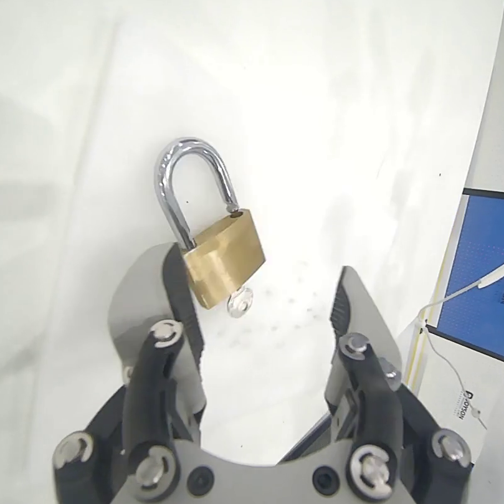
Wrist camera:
Query: depth of the small brass-bodied padlock seen at column 225, row 255
Give it in m. Tell me briefly.
Result: That's 0.140 metres.
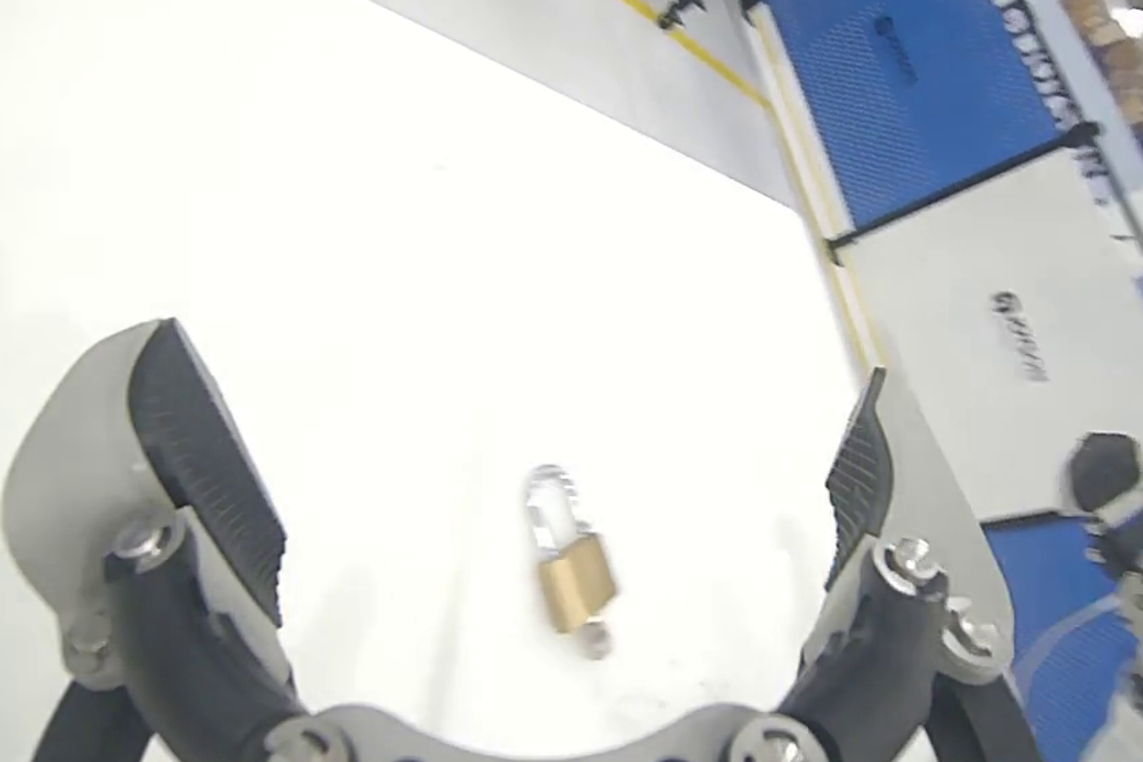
Query: depth of the lock seen at column 576, row 579
Give it in m. Tell me briefly.
Result: That's 0.311 metres.
